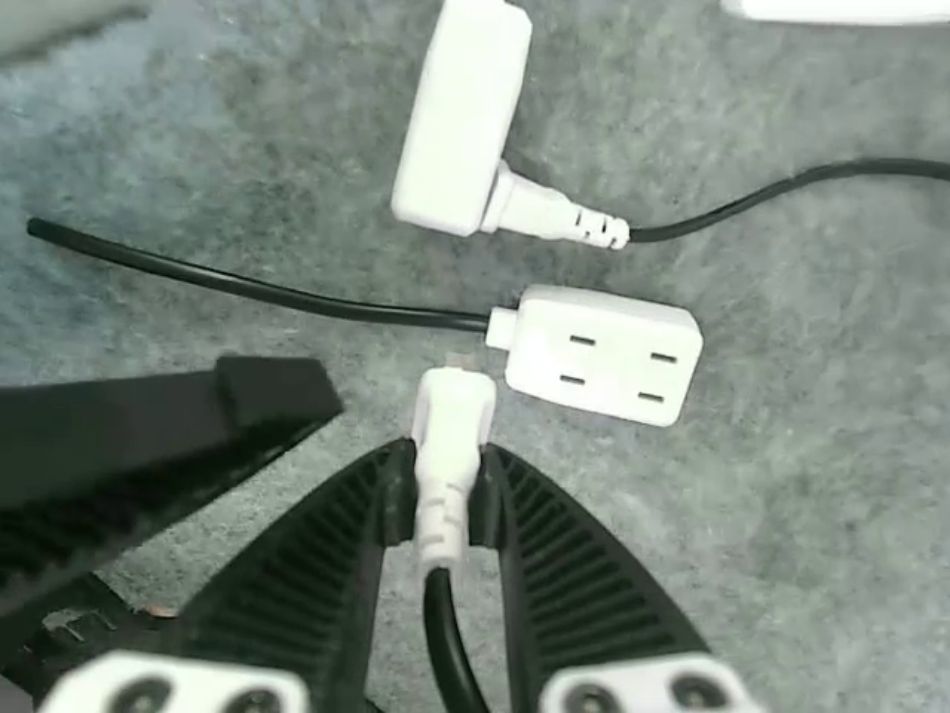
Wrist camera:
The real-world width of the white outlet socket is close to 3.3 centimetres.
The white two-prong plug sits 12.1 centimetres from the camera.
A ruler laid along the white outlet socket would read about 5.8 centimetres.
Of the grey worktop and the corded white block, the one sitting further away is the grey worktop.
